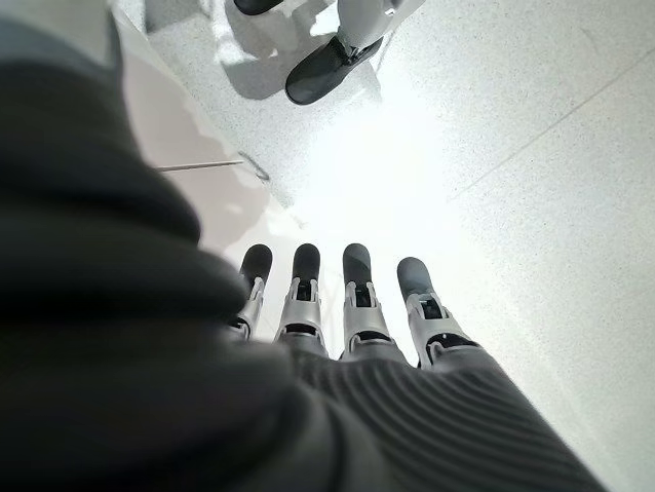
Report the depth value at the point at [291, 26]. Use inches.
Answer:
19.7
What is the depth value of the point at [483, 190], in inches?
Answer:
23.9
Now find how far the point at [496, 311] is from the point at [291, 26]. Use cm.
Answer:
67.5
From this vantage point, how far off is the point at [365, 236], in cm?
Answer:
61.0
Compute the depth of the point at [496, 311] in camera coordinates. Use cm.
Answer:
68.2
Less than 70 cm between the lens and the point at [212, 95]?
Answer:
yes
